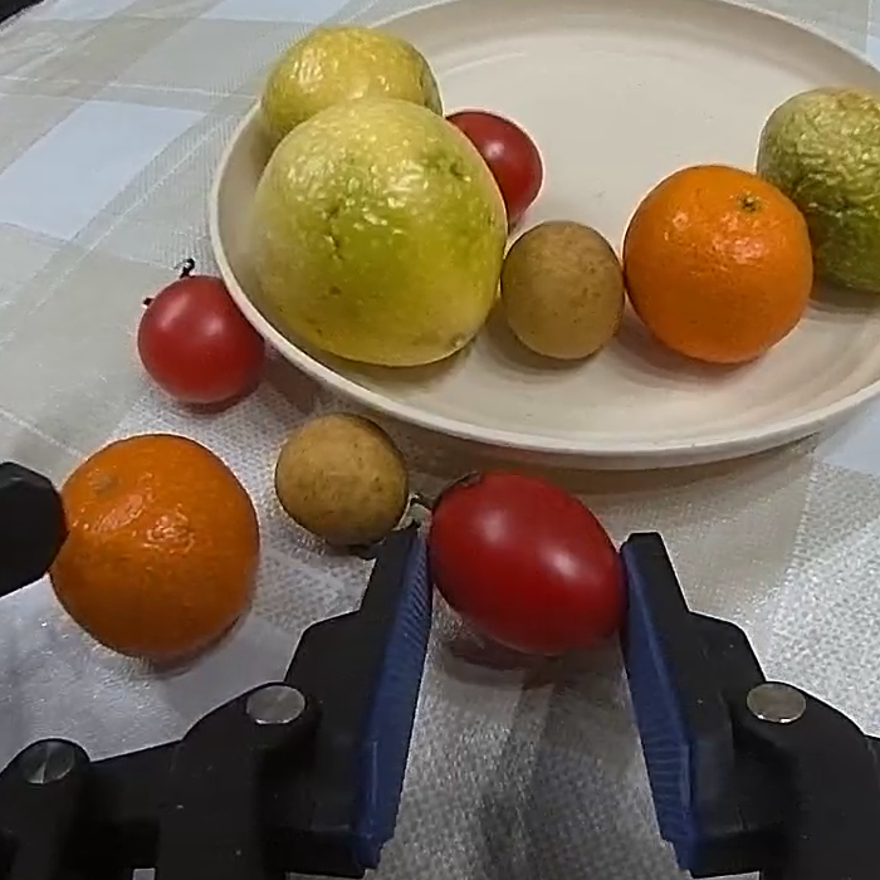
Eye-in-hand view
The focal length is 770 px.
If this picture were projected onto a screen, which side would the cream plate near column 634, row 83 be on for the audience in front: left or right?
right
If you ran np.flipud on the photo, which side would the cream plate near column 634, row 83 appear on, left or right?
right
